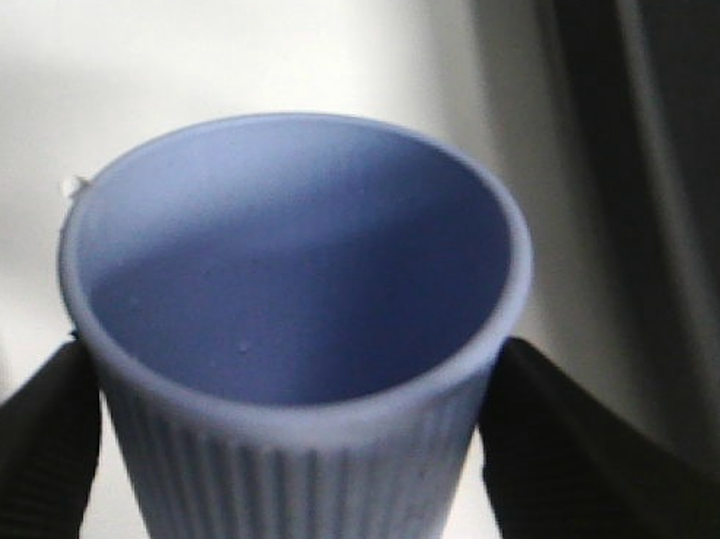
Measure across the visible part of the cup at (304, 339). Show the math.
Actual size ≈ 6.5 cm
Endpoints: (82, 339), (503, 339)
Size in the image = 503 − 82 = 421 px
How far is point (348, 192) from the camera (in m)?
0.163
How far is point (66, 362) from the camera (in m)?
0.112
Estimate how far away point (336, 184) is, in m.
0.163
